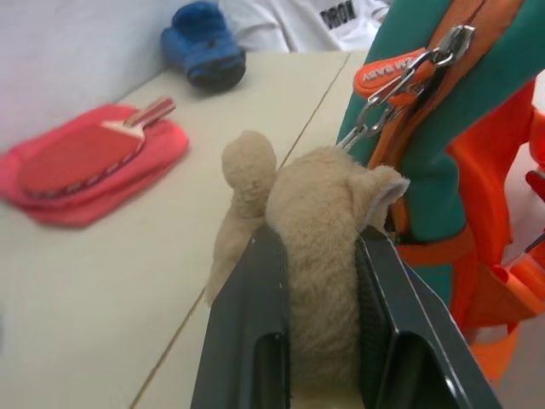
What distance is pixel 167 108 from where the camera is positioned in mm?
562

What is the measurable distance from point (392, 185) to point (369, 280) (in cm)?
2.9

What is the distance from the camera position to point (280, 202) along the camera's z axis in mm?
86

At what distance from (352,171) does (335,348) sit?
0.142 ft

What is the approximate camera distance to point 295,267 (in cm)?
7.1

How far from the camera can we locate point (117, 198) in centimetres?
43.5

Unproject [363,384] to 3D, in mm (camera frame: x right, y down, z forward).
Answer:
(18, 35, 65)

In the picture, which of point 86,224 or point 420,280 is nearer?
point 420,280

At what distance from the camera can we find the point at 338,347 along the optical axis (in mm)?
66

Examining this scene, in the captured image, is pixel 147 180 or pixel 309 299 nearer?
pixel 309 299

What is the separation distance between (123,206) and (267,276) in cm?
41.4

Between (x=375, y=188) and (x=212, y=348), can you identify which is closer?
(x=212, y=348)

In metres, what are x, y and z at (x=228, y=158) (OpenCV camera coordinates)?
(-0.013, -0.015, 0.104)

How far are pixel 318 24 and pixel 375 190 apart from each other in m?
0.989

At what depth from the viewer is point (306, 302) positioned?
0.068 m

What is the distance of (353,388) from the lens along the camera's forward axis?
0.067 meters

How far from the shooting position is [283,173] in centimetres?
9.7

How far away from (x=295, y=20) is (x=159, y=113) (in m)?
0.556

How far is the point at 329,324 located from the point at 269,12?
3.195ft

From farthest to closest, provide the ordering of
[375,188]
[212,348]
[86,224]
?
[86,224] > [375,188] > [212,348]

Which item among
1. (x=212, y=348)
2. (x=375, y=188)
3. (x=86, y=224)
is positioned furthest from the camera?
(x=86, y=224)

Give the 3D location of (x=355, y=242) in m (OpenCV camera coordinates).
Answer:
(0.019, 0.008, 0.074)

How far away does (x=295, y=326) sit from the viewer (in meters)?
0.068
